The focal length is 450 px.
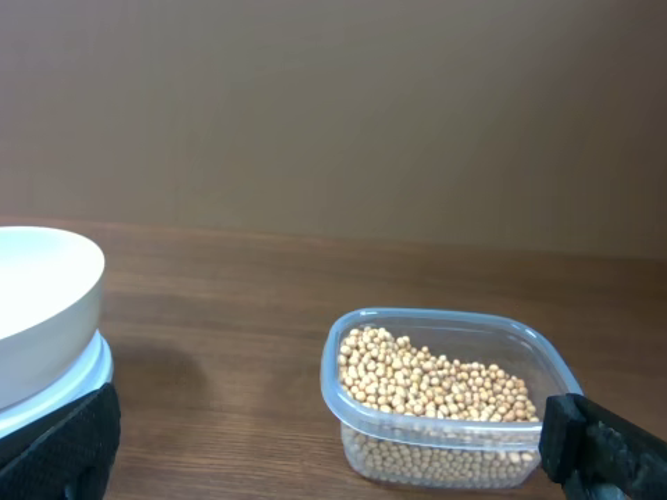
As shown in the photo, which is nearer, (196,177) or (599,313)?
(599,313)

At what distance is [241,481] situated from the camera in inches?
11.40

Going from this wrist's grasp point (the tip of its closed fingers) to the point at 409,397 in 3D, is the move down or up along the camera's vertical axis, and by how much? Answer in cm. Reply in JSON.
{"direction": "down", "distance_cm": 5.9}

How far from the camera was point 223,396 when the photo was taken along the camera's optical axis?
1.165 ft

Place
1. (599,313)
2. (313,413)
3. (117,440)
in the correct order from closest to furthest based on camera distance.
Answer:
(117,440)
(313,413)
(599,313)

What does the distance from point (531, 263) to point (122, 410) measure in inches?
20.27

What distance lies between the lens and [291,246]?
605mm

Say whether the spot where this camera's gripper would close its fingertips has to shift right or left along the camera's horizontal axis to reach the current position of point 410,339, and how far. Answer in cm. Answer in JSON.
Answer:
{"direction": "right", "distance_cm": 5.8}

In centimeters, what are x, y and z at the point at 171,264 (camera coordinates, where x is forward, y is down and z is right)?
(54.1, 1.7, -19.4)

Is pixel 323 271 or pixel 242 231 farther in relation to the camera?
pixel 242 231

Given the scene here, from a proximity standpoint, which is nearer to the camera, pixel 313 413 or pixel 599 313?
pixel 313 413

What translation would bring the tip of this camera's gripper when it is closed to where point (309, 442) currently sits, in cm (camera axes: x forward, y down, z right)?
(22.5, 10.2, -1.8)

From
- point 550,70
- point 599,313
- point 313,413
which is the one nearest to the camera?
point 313,413

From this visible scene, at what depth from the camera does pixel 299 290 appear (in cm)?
50.6

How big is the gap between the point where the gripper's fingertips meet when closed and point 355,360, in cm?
21.0

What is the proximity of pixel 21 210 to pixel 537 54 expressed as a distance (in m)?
0.713

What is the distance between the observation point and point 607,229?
2.056ft

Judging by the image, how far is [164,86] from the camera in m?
0.559

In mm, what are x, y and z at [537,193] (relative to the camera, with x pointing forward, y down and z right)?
(606, -76, 276)

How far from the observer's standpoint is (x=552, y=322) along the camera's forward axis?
0.476 meters

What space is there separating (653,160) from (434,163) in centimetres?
28.9

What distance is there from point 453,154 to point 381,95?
0.122 metres

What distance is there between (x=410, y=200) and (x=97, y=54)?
43.2cm

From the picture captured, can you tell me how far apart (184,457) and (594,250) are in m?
0.600

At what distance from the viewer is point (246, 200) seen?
621 millimetres

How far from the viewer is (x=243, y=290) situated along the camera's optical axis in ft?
1.628

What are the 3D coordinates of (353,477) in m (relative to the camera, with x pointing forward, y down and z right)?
(0.296, 0.150, 0.013)
